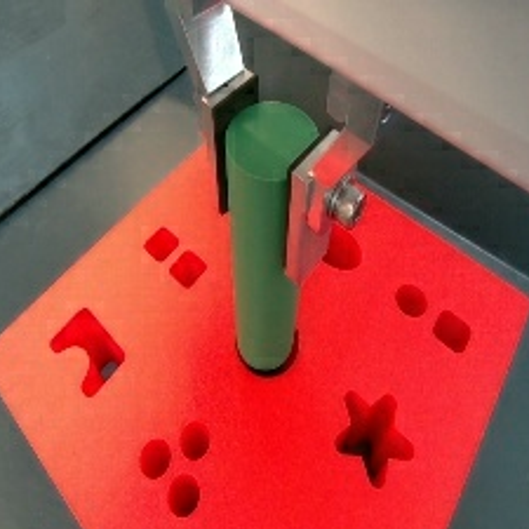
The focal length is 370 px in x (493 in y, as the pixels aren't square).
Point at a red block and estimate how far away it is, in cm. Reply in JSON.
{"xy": [189, 471], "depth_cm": 17.4}
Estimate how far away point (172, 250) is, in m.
0.250
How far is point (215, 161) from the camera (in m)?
0.134
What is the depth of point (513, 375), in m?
0.246
